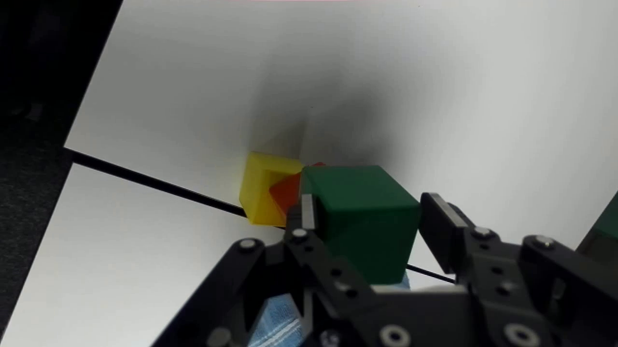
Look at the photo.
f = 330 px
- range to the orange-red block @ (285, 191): 25 cm
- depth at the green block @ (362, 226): 16 cm
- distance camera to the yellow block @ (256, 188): 27 cm
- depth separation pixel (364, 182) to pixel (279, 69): 11 cm
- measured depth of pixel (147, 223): 29 cm
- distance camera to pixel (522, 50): 38 cm
